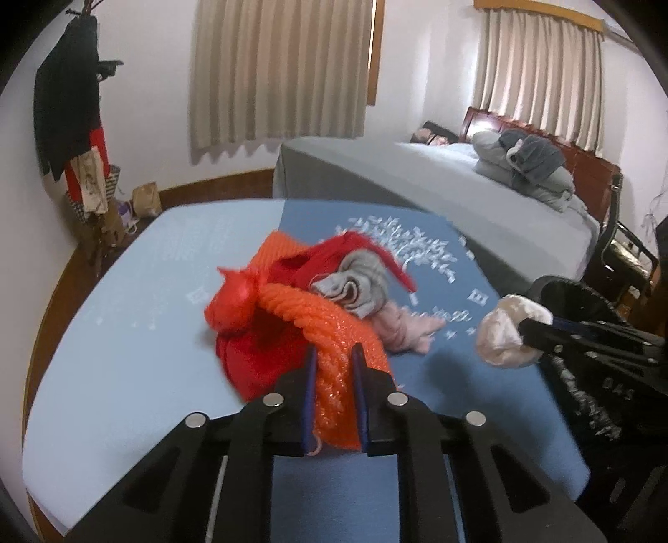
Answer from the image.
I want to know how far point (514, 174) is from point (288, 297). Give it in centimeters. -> roughly 165.3 centimeters
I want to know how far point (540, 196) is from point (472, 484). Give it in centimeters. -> roughly 168.4 centimeters
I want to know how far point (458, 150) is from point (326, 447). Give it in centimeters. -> roughly 261.9 centimeters
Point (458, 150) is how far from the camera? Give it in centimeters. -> roughly 200.4 centimeters
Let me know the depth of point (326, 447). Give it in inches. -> roughly 6.0 inches
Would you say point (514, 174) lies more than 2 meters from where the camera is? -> no
